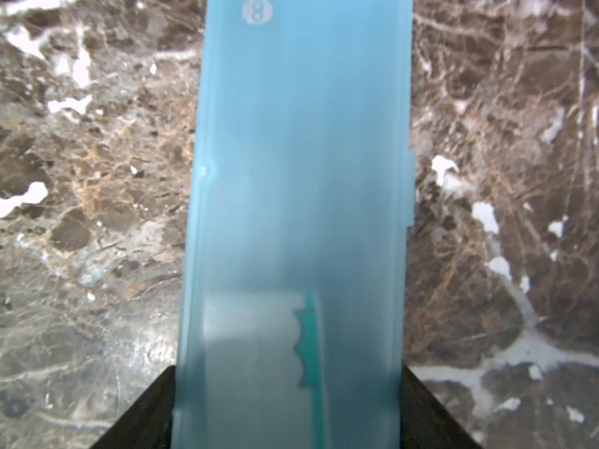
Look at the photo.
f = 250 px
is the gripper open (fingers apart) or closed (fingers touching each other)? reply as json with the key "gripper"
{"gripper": "open"}
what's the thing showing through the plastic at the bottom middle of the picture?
it's a pale piece of paper or card with a wavy teal strip along its right side.
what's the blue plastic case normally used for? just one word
storage
The point at (455, 104) — depth? Give it in inches. Return JSON.
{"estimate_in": 4.2}
How far from the camera would you say the point at (536, 202) is? Give it in inches. Return JSON.
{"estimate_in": 4.2}
What's the depth to the pale sheet @ (257, 338)? Give it in inches. Return JSON.
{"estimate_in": 3.4}
